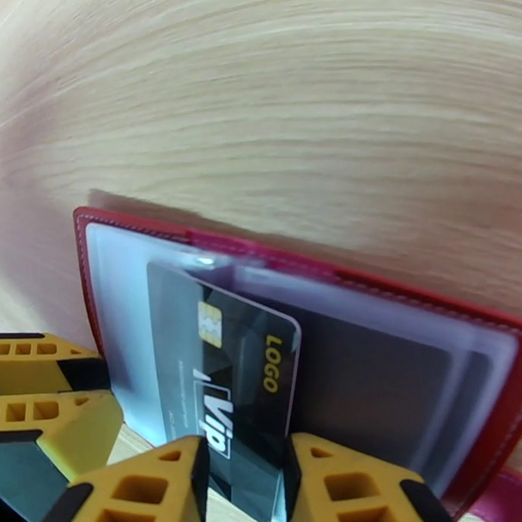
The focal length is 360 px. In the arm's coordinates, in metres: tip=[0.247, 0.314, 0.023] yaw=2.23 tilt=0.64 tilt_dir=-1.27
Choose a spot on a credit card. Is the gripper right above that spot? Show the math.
Credit card: pixel (225, 349)
Spot straight below the gripper: (261, 438)
Error right in the image ≈ -0.013 m
Error up in the image ≈ 0.026 m
Image right, in the arm's axes = (cos(yaw), sin(yaw)) = (cos(2.23), sin(2.23)) = (-0.612, 0.790)
Image up, in the arm's axes = (-sin(yaw), cos(yaw)) = (-0.790, -0.612)
Move = error right · image right + error up · image up = -0.013 · (-0.612, 0.790) + 0.026 · (-0.790, -0.612) = (-0.013, -0.026) m
Goal = tip + move = (0.247, 0.314) + (-0.013, -0.026) = (0.234, 0.288) m
Length of the move = √((-0.013)² + (-0.026)²) = 0.029 m
Lined up (within 0.02 m)? 0.029 ≥ 0.02, so no
